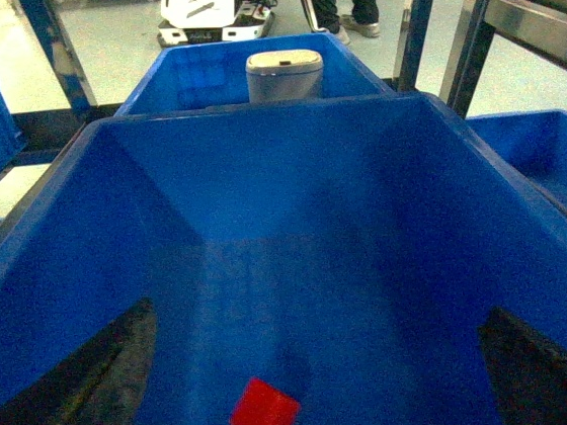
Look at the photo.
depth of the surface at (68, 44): 0.739 m
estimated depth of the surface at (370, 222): 0.497 m
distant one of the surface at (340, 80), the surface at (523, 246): the surface at (340, 80)
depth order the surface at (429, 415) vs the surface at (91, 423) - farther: the surface at (429, 415)
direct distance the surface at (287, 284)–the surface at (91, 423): 0.376 m
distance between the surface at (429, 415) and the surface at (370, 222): 0.232 m
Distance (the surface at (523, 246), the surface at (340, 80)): 0.447 m
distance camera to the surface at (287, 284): 0.441 m
